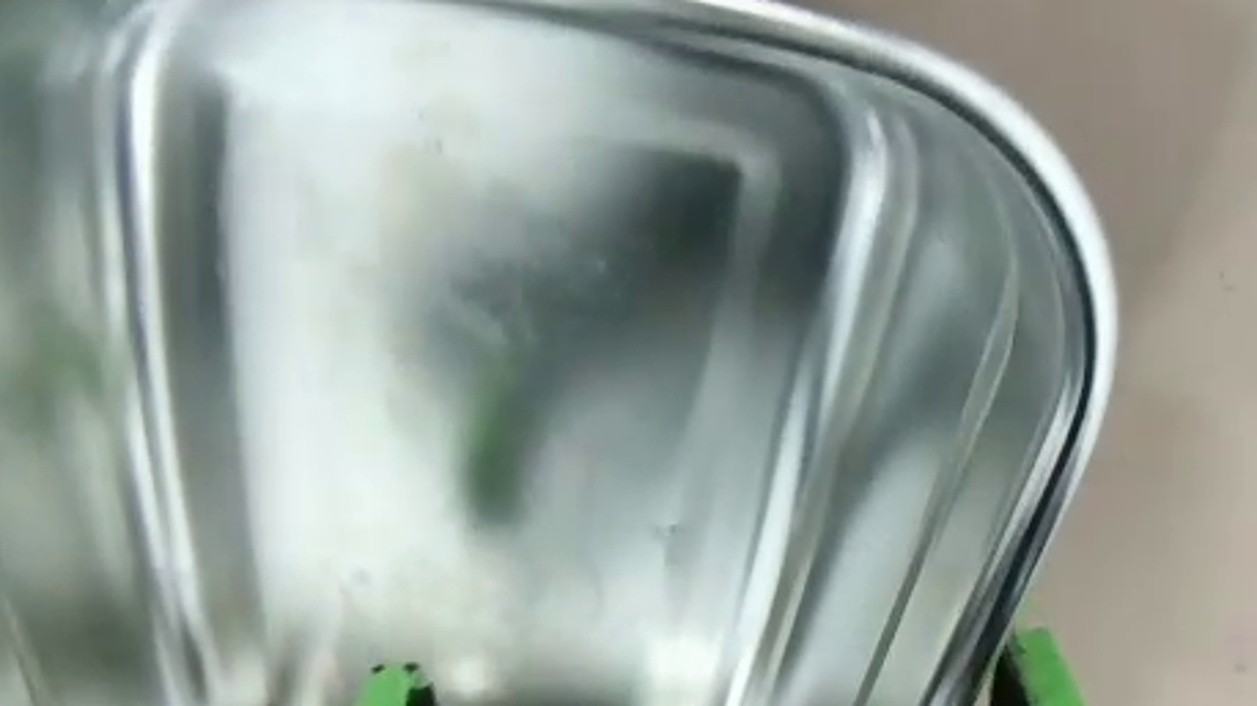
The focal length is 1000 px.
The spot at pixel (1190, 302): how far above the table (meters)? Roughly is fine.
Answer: about 0.00 metres
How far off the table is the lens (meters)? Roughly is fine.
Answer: about 0.12 metres
